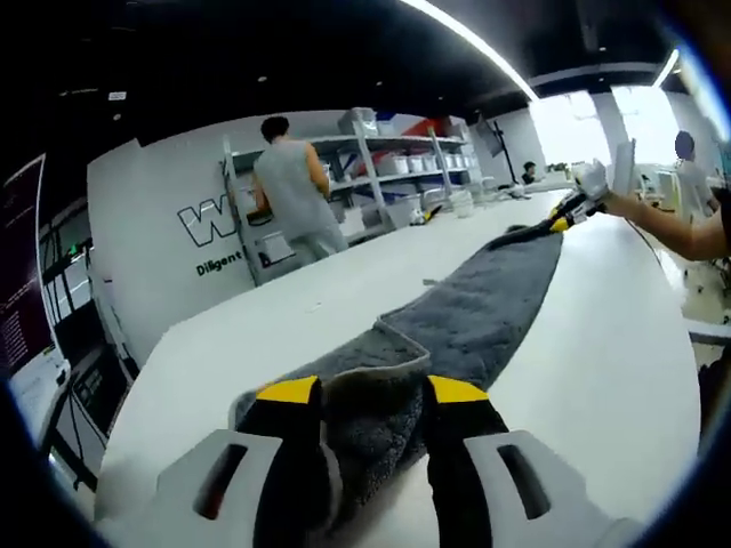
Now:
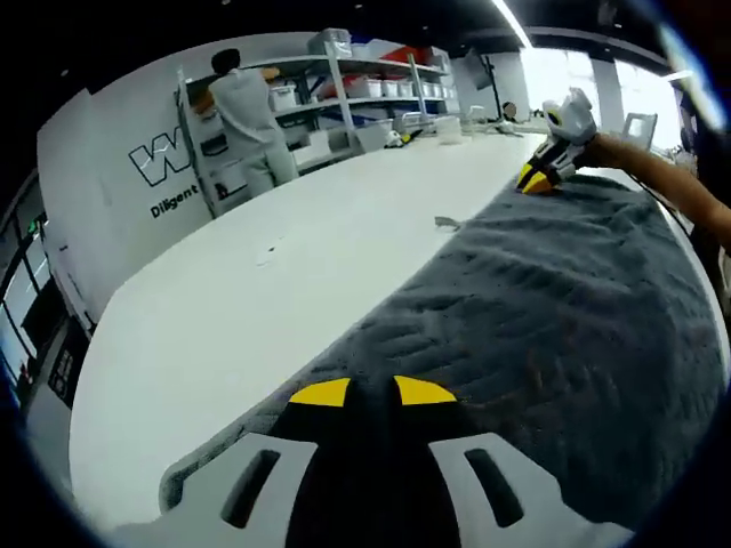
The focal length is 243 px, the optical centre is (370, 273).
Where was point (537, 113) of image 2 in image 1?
[551, 167]
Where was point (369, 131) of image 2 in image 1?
[398, 208]
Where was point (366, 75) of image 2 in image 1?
[392, 152]
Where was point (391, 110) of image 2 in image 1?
[419, 184]
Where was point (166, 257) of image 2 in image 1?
[222, 307]
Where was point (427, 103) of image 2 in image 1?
[451, 174]
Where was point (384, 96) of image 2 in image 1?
[411, 172]
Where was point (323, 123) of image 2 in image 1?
[357, 200]
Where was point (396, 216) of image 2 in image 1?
[404, 280]
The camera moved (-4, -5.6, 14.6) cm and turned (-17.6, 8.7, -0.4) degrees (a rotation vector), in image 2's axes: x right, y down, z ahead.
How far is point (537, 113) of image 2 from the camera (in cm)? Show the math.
Match in image 1: (551, 167)
Lens distortion: too large to triangulate
Depth by eye ≈ 233.2 cm
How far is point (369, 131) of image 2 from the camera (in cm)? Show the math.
Match in image 1: (398, 208)
Lens distortion: too large to triangulate
Depth by eye ≈ 221.3 cm
